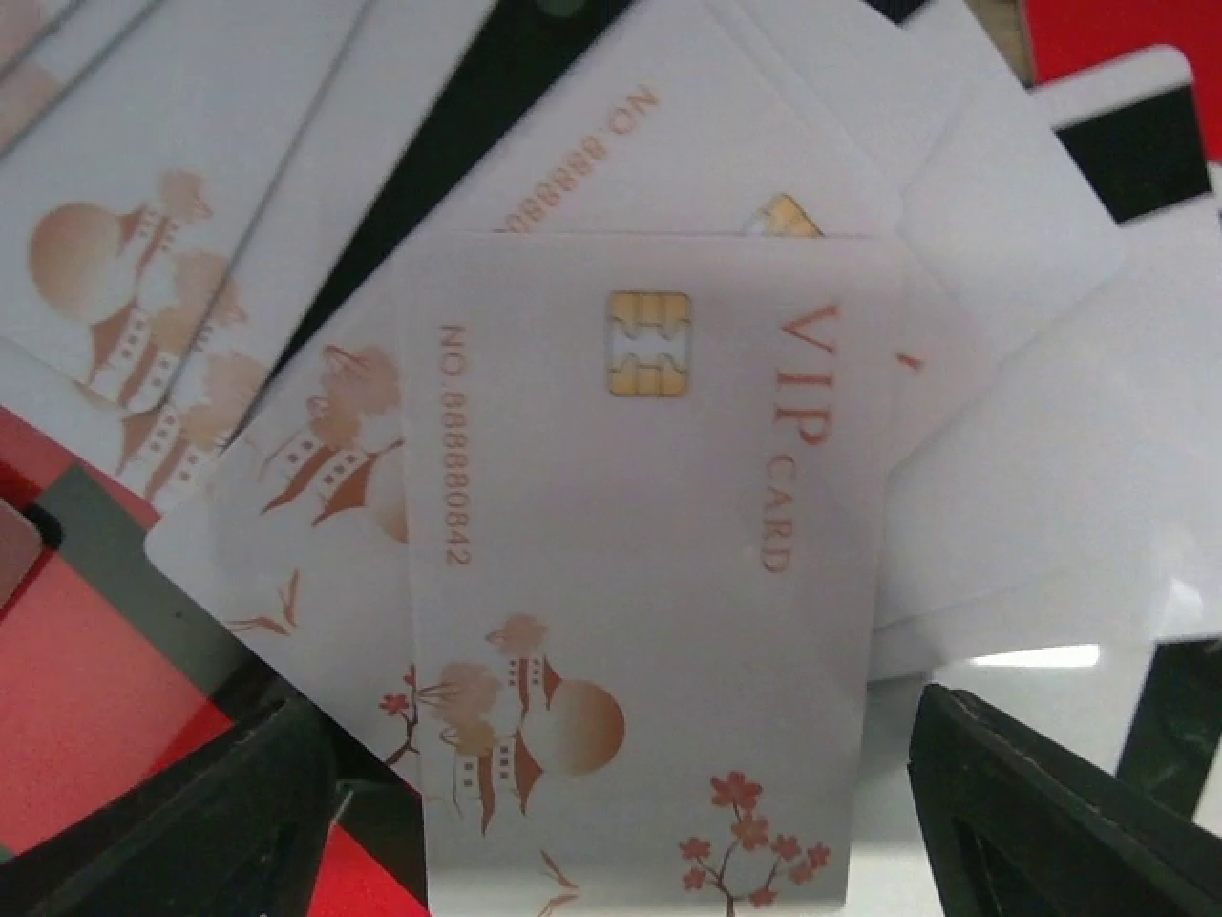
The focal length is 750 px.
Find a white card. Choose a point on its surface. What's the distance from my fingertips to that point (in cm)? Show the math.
Where the fingertips would meet: pixel (623, 737), depth ≈ 9.5 cm
White card: pixel (646, 482), depth ≈ 8.6 cm
Forward = object depth - fingertip depth = 8.6 - 9.5 = -0.9 cm
Right of the fingertips ≈ 0.3 cm
Down from the fingertips ≈ -3.3 cm
Straight-line distance = √(forward² + right² + down²) = √((-0.9)² + 0.3² + (-3.3)²) = 3.4 cm
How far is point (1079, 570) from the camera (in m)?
0.092
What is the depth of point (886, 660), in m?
0.094
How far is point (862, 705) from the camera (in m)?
0.094
